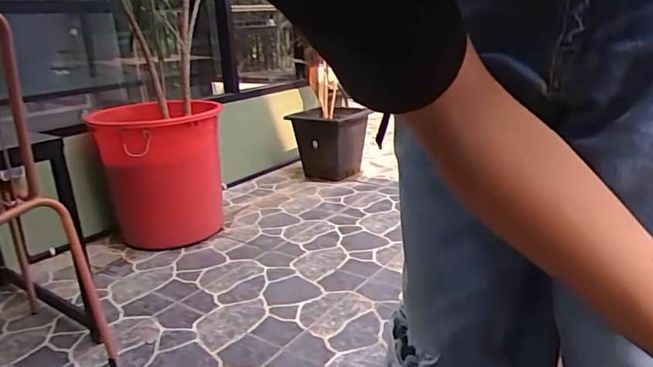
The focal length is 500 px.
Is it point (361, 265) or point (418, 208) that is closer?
point (418, 208)

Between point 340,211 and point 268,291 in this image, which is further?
point 340,211

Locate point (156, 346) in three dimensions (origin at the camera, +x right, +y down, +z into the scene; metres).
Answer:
(-0.422, 0.405, 1.231)

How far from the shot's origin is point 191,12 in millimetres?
1801

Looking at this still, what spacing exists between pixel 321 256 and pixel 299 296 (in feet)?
0.86

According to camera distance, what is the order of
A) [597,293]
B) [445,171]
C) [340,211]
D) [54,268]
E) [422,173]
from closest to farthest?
[597,293]
[445,171]
[422,173]
[54,268]
[340,211]

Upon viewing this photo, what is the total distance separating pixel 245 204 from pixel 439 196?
178.1cm

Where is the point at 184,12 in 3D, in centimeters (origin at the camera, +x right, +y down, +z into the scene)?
(-50.4, -60.5, 175.7)

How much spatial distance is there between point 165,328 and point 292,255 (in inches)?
20.63

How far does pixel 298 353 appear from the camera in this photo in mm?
1187

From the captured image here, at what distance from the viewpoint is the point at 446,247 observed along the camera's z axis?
1.476ft

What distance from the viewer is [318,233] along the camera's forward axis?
1881 mm

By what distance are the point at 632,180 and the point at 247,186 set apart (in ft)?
7.21

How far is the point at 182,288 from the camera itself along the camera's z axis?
151.9cm

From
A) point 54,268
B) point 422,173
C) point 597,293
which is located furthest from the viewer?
point 54,268

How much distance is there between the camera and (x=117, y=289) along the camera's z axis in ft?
5.03

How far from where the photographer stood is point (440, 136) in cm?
34.1

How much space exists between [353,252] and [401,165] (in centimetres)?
123.6

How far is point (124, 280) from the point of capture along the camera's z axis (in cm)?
157.7

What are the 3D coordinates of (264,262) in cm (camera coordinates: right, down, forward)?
(-20.6, 26.6, 166.2)

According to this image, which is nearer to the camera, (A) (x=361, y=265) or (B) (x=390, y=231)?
(A) (x=361, y=265)

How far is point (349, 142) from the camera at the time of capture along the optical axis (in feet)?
7.85

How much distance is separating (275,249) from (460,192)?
146.8 cm
